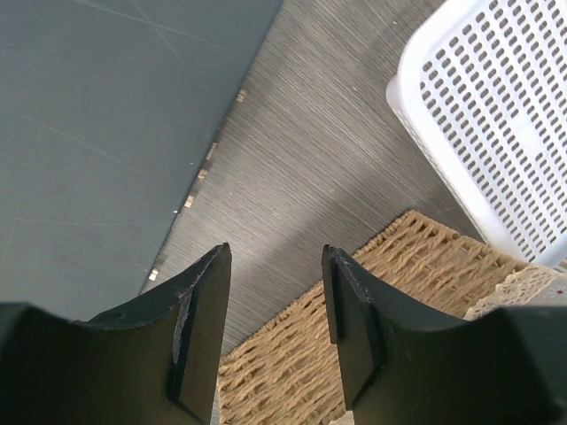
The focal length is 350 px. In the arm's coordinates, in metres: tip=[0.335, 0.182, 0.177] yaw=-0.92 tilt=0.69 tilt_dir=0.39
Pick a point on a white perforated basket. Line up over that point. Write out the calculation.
White perforated basket: at (477, 92)
Spot straight below the gripper: (242, 195)
Error right in the image ≈ 0.218 m
Error up in the image ≈ 0.094 m
Image right, in the arm's axes = (cos(yaw), sin(yaw)) = (cos(-0.92), sin(-0.92)) = (0.606, -0.796)
Image up, in the arm's axes = (-sin(yaw), cos(yaw)) = (0.796, 0.606)
Move = error right * image right + error up * image up = 0.218 * (0.606, -0.796) + 0.094 * (0.796, 0.606) = (0.207, -0.117) m
Target = tip + move = (0.335, 0.182) + (0.207, -0.117) = (0.542, 0.065) m
Length of the move = sqrt(0.207^2 + (-0.117)^2) = 0.238 m
Lined up to begin with (within 0.02 m)? 0.238 >= 0.02, so no
